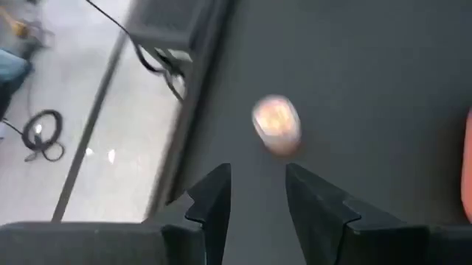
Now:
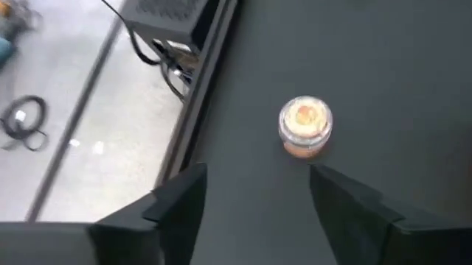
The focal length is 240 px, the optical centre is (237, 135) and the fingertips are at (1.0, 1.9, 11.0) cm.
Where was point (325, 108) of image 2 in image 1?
[289, 109]
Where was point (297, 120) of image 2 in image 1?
[267, 120]
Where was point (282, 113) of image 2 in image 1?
[255, 112]
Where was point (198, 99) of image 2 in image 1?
[188, 104]
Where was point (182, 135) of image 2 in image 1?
[177, 140]
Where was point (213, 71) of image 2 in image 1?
[205, 76]
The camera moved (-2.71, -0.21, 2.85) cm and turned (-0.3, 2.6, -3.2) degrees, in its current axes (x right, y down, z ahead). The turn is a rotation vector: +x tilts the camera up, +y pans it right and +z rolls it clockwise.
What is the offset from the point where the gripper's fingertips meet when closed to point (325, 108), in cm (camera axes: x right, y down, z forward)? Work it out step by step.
Match in image 1: (289, 109)
Lens distortion: small
Corrected for the turn = (289, 109) rotated by (0.3, -2.6, 3.2) degrees = (279, 111)
Parallax in x = 279 − 325 = -46 px
Pixels from centre = 279 − 237 = 42 px
Depth = (focal length × move right − pixels from centre × move ahead) / parallax = (240 × (-2.71) − 42 × 2.85) / (-46) = (-650.4 − 119.7) / (-46) = -770.1 / (-46) = 16.7 cm
Right of the camera = (x − centre x) × depth / focal length = (325 − 237) × 16.7 / 240 = 6.1 cm
Down from the camera = (y − centre y) × depth / focal length = (108 − 135) × 16.7 / 240 = -1.9 cm
Offset = (right, down, depth) − fingertips = (6.1, -1.9, 16.7) − (1.0, 1.9, 11.0) = (5.1, -3.8, 5.7) cm
If I closed now, would that point be between the fingertips? no
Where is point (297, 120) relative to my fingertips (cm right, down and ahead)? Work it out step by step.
Match in image 1: (267, 120)
Lens distortion: small
Corrected for the turn = (267, 120) rotated by (0.3, -2.6, 3.2) degrees = (257, 120)
Parallax in x = 257 − 297 = -40 px
Pixels from centre = 257 − 237 = 20 px
Depth = (focal length × move right − pixels from centre × move ahead) / parallax = (240 × (-2.71) − 20 × 2.85) / (-40) = (-650.4 − 57) / (-40) = -707.4 / (-40) = 17.7 cm
Right of the camera = (x − centre x) × depth / focal length = (297 − 237) × 17.7 / 240 = 4.4 cm
Down from the camera = (y − centre y) × depth / focal length = (120 − 135) × 17.7 / 240 = -1.1 cm
Offset = (right, down, depth) − fingertips = (4.4, -1.1, 17.7) − (1.0, 1.9, 11.0) = (3.4, -3.0, 6.7) cm
If I closed now, would that point be between the fingertips? no
